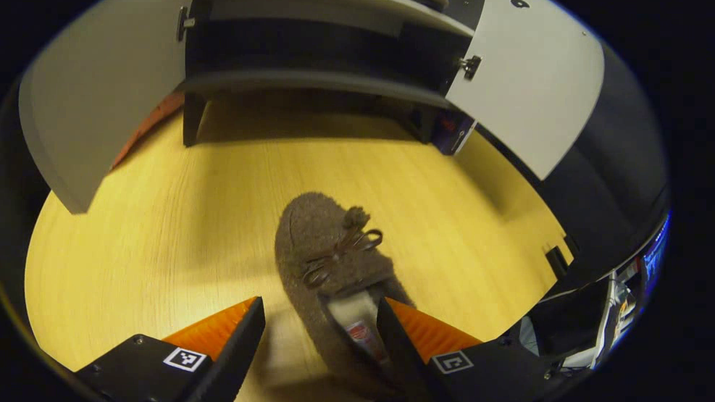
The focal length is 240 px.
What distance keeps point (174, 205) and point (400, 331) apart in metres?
0.271

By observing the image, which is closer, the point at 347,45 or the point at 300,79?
the point at 300,79

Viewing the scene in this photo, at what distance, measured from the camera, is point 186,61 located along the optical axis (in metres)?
0.180

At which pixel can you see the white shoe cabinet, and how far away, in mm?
(309,82), 273 mm

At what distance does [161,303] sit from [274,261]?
12.7 centimetres

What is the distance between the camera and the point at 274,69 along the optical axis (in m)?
0.283

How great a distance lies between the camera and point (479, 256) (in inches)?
11.42

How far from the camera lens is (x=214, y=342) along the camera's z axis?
75mm

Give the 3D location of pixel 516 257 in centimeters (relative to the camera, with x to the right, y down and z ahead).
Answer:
(27.3, 10.2, 31.5)

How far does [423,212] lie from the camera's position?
1.042 feet

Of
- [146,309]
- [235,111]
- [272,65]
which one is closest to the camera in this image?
[146,309]

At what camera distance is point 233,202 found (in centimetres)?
23.9

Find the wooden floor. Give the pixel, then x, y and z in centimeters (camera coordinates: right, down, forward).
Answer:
(150, 234), at (-22.2, 4.0, 17.4)

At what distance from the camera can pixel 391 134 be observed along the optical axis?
1.520 feet

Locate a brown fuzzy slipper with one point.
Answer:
[324, 248]

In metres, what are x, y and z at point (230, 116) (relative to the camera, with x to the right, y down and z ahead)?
(-0.236, -0.188, 0.366)

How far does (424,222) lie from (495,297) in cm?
16.0

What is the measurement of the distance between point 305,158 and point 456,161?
32.8 cm

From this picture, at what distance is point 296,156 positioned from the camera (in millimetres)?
328

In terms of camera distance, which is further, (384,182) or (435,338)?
(384,182)
